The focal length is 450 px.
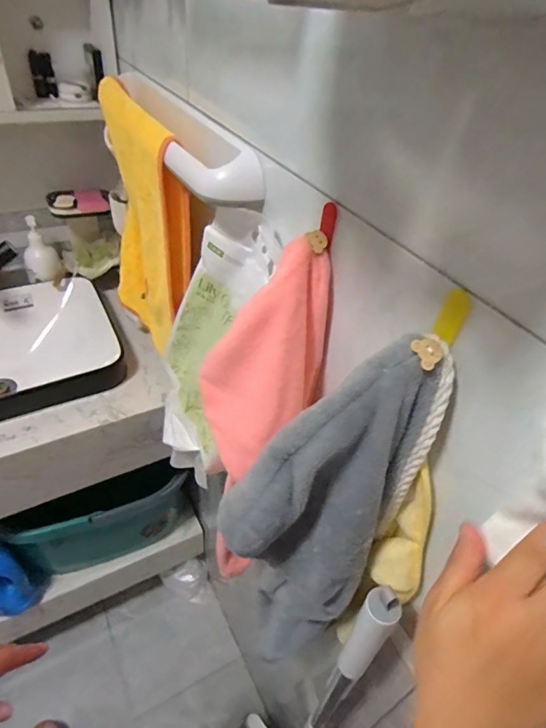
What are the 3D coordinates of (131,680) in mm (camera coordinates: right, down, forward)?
(-332, 740, 1051)

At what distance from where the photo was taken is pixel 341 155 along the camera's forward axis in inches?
13.78

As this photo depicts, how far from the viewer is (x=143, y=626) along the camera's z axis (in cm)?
112.2

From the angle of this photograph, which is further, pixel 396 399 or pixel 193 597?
pixel 193 597

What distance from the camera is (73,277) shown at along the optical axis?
0.92m

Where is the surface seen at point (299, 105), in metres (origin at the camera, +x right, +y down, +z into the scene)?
(0.022, -0.218, 0.378)

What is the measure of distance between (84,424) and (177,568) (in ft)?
1.98

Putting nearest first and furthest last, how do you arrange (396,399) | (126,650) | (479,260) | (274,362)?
(479,260), (396,399), (274,362), (126,650)

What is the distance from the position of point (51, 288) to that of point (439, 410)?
0.84 m

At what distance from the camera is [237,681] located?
1066 mm

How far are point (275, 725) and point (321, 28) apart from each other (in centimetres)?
125.5

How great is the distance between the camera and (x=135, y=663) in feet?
3.52

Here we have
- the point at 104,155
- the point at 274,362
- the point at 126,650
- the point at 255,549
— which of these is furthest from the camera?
the point at 126,650

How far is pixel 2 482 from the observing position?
2.261 ft

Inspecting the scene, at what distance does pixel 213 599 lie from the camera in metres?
1.18

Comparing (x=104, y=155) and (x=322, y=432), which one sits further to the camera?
(x=104, y=155)

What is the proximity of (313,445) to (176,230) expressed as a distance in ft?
1.25

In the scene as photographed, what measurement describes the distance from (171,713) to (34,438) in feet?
2.51

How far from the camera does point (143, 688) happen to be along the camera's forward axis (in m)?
1.04

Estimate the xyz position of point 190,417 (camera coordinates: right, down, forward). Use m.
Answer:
(-0.114, 0.073, 0.618)

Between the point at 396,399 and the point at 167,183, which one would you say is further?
the point at 167,183

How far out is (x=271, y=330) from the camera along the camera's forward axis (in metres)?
0.39

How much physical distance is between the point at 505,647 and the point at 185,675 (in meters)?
1.07
